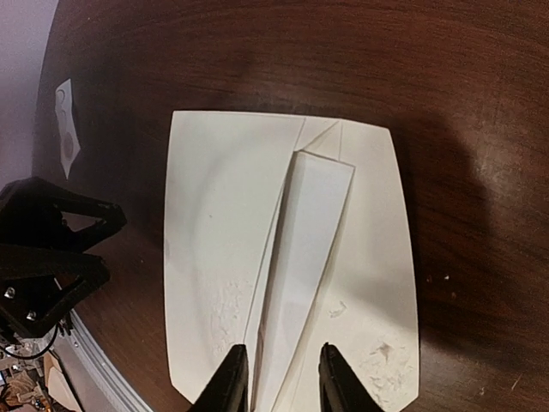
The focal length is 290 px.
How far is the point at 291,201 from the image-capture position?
12.6 centimetres

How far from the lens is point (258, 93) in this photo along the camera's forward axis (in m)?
0.131

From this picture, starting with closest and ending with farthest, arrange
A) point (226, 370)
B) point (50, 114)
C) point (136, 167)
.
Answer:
point (226, 370)
point (136, 167)
point (50, 114)

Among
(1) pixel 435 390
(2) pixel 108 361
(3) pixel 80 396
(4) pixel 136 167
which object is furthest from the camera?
(3) pixel 80 396

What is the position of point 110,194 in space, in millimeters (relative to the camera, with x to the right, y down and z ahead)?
(-145, -8, 222)

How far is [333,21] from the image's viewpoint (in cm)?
10.7

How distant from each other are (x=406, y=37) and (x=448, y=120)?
0.037m

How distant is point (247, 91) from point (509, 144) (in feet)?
0.383

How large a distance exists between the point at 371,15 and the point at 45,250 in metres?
0.187

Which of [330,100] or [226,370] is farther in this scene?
[330,100]

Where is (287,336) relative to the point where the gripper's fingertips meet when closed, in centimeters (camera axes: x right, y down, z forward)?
(0.3, 1.2, 4.3)

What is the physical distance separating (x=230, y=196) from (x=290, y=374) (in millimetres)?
100

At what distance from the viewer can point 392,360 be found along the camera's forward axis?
0.354ft

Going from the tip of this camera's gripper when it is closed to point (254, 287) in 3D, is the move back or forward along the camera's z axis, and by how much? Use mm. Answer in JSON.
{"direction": "forward", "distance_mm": 50}

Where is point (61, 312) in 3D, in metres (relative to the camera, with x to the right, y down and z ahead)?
(-0.127, 0.063, 0.129)

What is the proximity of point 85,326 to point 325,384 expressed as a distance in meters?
0.400

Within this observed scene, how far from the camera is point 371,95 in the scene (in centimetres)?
10.3

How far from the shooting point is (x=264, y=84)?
12.9 cm

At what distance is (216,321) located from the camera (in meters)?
0.161

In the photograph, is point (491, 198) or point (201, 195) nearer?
point (491, 198)

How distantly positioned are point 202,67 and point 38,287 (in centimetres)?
16.5

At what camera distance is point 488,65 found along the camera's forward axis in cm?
7.7

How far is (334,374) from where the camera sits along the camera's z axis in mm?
71

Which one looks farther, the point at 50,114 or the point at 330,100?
the point at 50,114

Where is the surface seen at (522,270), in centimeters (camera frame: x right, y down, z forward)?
(8.9, 2.4, 7.8)

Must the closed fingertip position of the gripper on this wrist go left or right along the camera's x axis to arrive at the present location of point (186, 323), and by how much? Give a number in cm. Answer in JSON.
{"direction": "left", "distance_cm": 6.4}

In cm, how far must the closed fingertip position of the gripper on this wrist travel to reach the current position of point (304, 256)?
4.7
